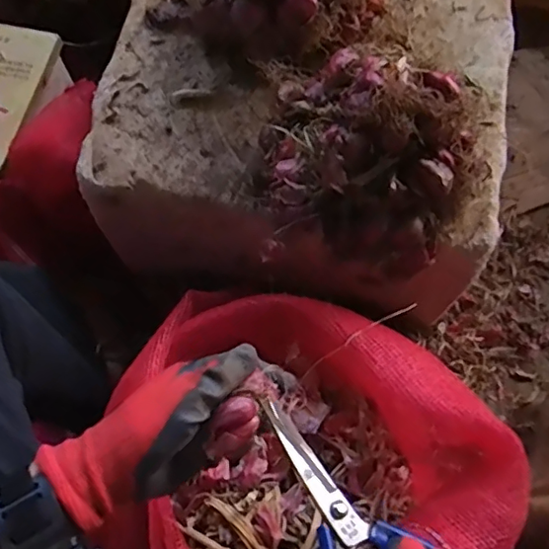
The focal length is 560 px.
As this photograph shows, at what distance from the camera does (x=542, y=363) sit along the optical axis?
843 mm

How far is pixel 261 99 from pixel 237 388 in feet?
1.229

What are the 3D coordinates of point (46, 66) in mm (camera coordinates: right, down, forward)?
(-333, -304, 814)

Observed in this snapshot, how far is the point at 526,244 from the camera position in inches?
35.64

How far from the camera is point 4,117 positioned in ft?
2.544

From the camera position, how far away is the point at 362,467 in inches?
20.53

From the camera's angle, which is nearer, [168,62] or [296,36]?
[296,36]

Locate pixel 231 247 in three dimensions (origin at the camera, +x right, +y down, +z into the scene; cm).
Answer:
(-5.3, -3.4, 69.3)

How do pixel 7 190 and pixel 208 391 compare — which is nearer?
pixel 208 391

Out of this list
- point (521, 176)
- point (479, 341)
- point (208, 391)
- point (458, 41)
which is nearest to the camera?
point (208, 391)

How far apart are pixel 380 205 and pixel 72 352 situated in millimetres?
377

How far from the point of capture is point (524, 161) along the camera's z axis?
0.963m

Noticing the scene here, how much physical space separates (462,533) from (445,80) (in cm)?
35.2

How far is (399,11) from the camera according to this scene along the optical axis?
65.9cm

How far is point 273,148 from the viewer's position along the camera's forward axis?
54.7 centimetres

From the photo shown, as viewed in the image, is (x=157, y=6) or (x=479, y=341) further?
(x=479, y=341)

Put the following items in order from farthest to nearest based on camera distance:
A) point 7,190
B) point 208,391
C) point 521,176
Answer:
point 521,176 > point 7,190 > point 208,391

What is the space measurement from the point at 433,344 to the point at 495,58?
0.386 metres

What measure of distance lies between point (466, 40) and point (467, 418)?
0.441m

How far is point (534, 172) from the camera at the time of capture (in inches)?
37.46

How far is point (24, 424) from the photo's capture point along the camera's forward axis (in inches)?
15.89

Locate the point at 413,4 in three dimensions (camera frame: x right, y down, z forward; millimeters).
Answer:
(166, -323, 666)

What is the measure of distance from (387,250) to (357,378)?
0.126 meters
